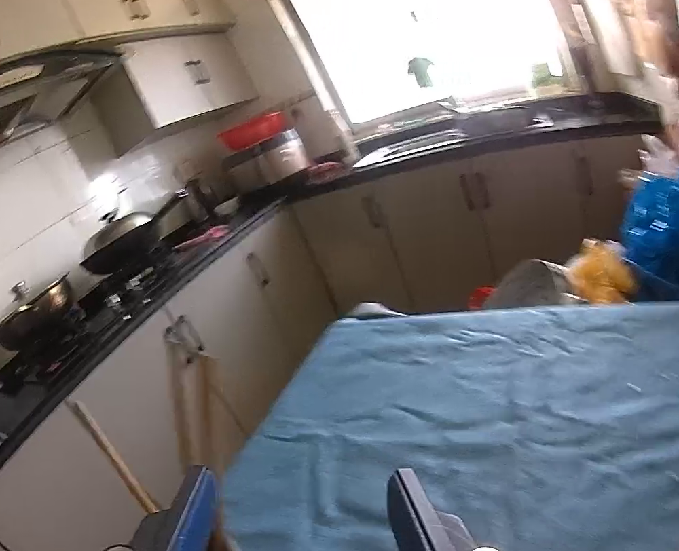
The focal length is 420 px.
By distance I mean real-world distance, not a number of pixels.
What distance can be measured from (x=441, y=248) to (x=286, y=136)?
0.746 m

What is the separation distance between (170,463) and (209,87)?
1.591 metres

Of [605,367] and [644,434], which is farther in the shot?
[605,367]

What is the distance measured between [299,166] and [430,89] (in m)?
0.635

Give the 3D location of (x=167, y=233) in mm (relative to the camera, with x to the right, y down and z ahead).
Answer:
(-761, -216, 1767)

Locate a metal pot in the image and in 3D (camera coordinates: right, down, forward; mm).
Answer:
(530, 282), at (403, -2, 820)

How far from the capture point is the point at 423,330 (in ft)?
1.758

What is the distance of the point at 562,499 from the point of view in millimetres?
257

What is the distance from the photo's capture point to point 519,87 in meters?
1.628

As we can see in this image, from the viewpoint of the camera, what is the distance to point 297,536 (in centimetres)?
30.8

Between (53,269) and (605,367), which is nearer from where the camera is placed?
(605,367)

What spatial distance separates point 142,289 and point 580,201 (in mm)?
1408

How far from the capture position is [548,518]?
0.247m

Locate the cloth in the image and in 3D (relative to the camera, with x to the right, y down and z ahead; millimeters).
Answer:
(545,416), at (195, 120, 339)

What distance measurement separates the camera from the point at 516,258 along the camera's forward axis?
1401 millimetres

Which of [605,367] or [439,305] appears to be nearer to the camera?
[605,367]

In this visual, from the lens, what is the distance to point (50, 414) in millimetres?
727

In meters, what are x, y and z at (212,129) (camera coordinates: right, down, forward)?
(-0.658, -0.823, 2.106)

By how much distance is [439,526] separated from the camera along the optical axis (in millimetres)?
79
